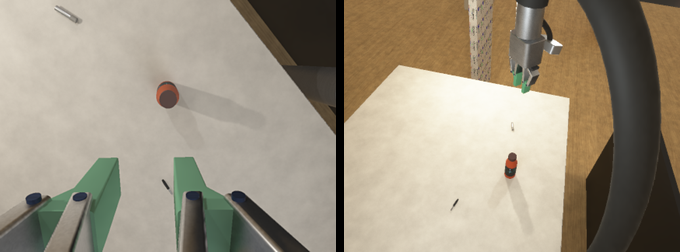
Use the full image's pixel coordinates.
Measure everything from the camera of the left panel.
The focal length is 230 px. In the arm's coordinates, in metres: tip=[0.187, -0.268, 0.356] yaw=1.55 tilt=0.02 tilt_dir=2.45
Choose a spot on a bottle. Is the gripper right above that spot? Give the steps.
Bottle: at (167, 94)
Spot straight below the gripper: (158, 91)
Offset right in the picture ~ 0.016 m
Offset up in the picture ~ -0.002 m
Picture right, in the arm's axes = (cos(yaw), sin(yaw)) = (cos(1.55), sin(1.55)) = (0.021, 1.000)
Picture up, in the arm's axes = (-sin(yaw), cos(yaw)) = (-1.000, 0.021)
Move = offset right * picture right + offset up * picture up = 0.016 * (0.021, 1.000) + (-0.002) * (-1.000, 0.021) = (0.002, 0.016) m
Target = tip + move = (0.187, -0.268) + (0.002, 0.016) = (0.189, -0.252) m
Distance to move = sqrt(0.002**2 + 0.016**2) = 0.016 m
Lined up (within 0.02 m)? 0.016 < 0.02, so yes
